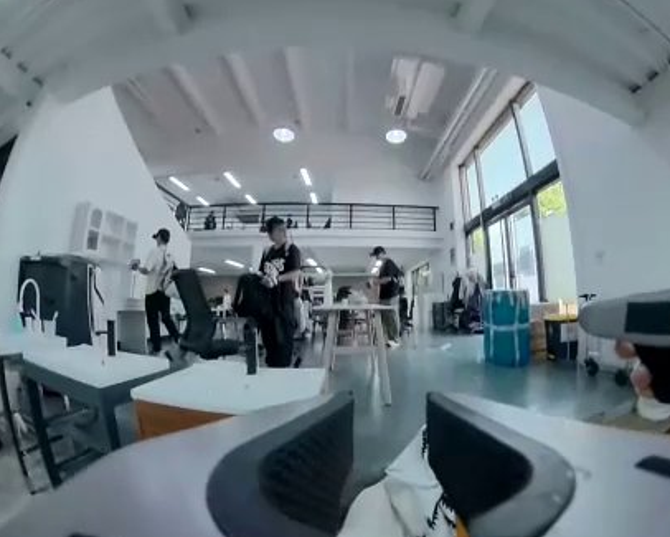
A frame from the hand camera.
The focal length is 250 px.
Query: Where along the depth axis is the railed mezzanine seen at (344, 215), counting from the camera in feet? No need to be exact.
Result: 23 ft
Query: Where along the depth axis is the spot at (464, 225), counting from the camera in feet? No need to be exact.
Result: 19 ft
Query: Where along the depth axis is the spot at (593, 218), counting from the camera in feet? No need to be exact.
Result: 6 ft
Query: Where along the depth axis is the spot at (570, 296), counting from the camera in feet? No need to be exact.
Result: 8 ft
